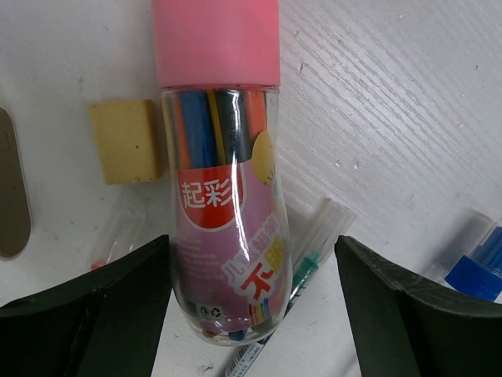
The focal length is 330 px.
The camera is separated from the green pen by 6 inches.
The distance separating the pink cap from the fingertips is 3 inches.
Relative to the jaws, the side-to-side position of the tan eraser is 2 inches to the left.
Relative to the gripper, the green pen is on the right.
